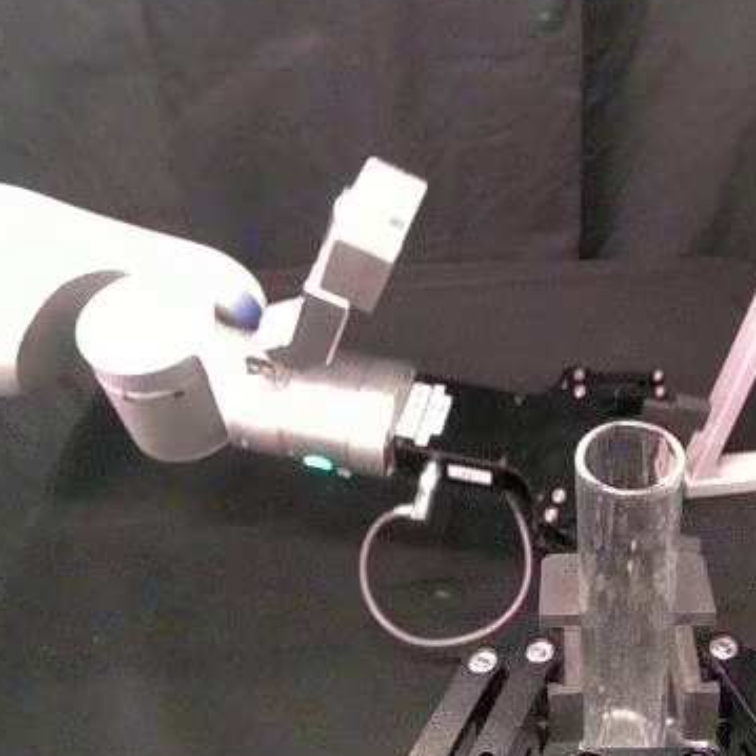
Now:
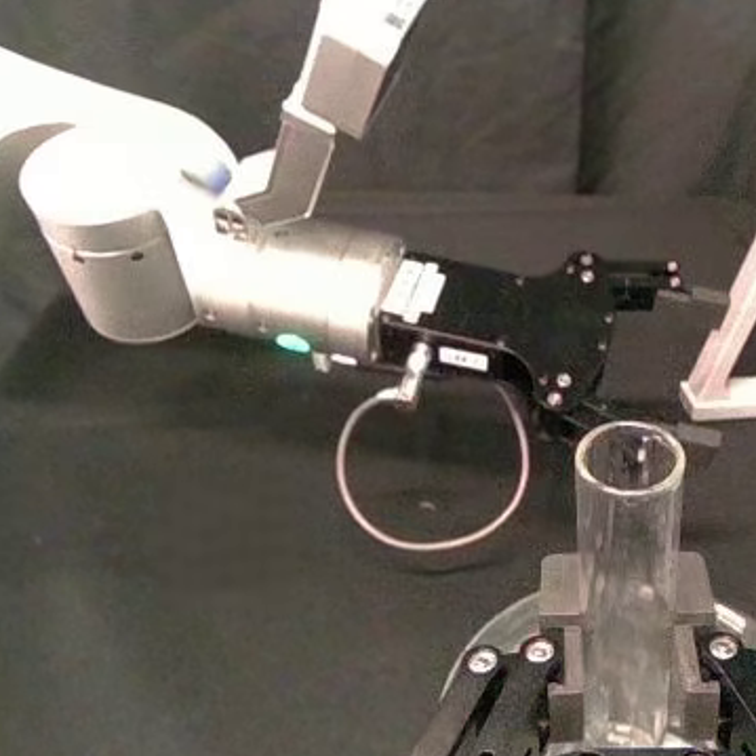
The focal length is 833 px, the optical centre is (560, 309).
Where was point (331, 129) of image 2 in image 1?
[345, 304]
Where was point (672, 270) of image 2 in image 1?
[658, 379]
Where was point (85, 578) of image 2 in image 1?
[139, 674]
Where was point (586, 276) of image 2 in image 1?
[578, 391]
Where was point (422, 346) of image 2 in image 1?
[432, 465]
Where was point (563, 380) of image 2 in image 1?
[558, 495]
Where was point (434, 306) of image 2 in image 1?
[442, 428]
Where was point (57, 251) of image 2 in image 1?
[109, 391]
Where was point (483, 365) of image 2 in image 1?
[487, 479]
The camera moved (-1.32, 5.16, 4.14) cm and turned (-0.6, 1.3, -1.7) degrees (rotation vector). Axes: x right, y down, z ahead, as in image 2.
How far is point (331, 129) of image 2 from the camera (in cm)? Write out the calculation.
In image 1: (345, 304)
Lens distortion: small
Without the rotation = (345, 304) rotated by (0.6, -1.3, 1.7) degrees = (325, 289)
Parallax in y = 289 − 129 = 160 px
Pixels from centre = 289 − 309 = -20 px
Depth = (focal length × move down − pixels from centre × move ahead) ÷ parallax = (833 × 5.16 − (-20) × 4.14) ÷ 160 = (4298.28 − (-82.8)) ÷ 160 = 4381.08 ÷ 160 = 27.4 cm
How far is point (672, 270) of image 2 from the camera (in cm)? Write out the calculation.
In image 1: (658, 379)
Lens distortion: small
Without the rotation = (658, 379) rotated by (0.6, -1.3, 1.7) degrees = (637, 373)
Parallax in y = 373 − 270 = 103 px
Pixels from centre = 373 − 309 = 64 px
Depth = (focal length × move down − pixels from centre × move ahead) ÷ parallax = (833 × 5.16 − 64 × 4.14) ÷ 103 = (4298.28 − 264.96) ÷ 103 = 4033.32 ÷ 103 = 39.2 cm
